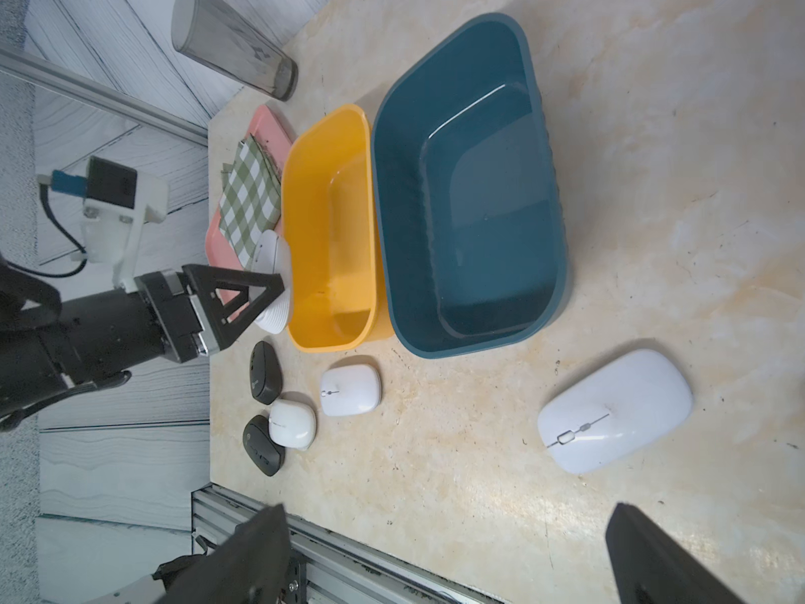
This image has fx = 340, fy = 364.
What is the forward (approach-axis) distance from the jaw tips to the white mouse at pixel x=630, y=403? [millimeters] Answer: approximately 126 mm
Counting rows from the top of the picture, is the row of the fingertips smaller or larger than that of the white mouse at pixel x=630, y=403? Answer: larger
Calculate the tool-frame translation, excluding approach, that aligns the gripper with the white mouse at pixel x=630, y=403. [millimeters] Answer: right: 124 mm / down: 69 mm
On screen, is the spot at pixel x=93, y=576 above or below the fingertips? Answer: below
